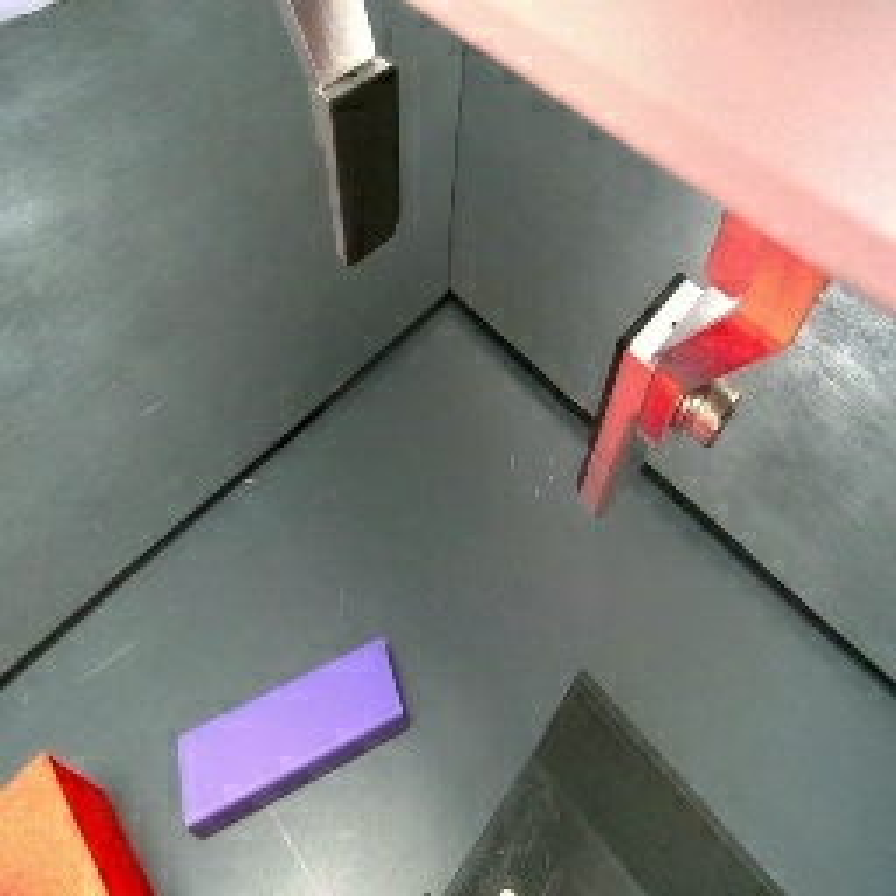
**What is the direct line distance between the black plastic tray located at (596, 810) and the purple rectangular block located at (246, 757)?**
15.9 centimeters

